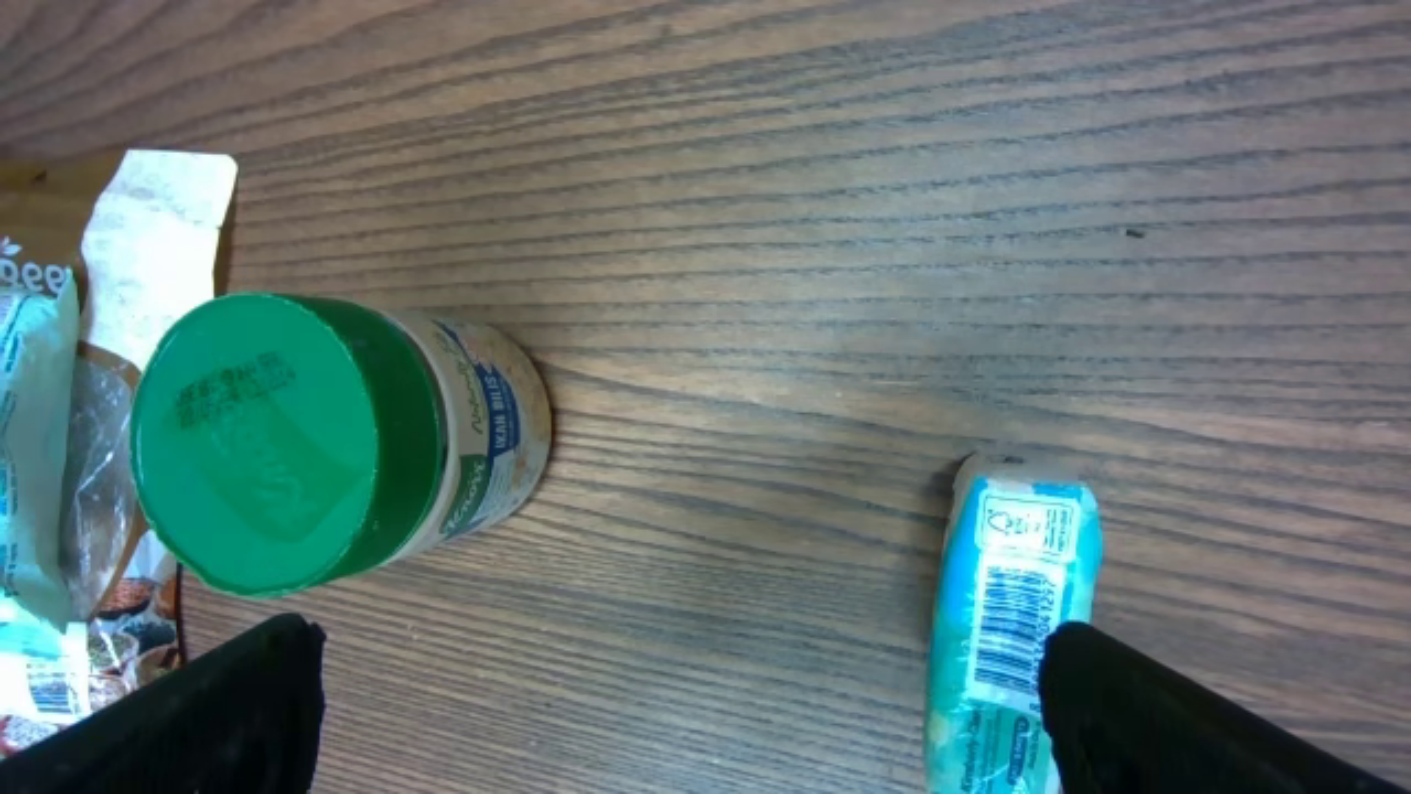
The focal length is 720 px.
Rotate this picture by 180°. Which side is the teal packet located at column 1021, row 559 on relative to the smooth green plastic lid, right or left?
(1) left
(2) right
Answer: (1)
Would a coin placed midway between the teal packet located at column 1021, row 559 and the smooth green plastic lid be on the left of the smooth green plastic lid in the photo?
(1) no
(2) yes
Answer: (1)
